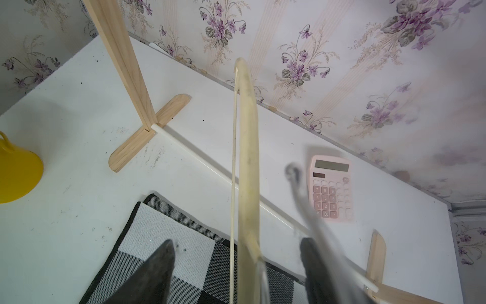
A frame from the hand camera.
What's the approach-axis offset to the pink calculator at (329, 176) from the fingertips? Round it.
11 inches along the approach axis.
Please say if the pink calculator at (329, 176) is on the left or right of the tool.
For the pink calculator at (329, 176), it's right.
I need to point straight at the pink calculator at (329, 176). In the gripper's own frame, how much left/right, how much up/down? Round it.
Shift 9 inches to the right and 6 inches down.
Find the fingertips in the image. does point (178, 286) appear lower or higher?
In the image, point (178, 286) appears lower than the fingertips.
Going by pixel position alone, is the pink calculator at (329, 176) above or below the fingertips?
In the picture, the pink calculator at (329, 176) is above the fingertips.
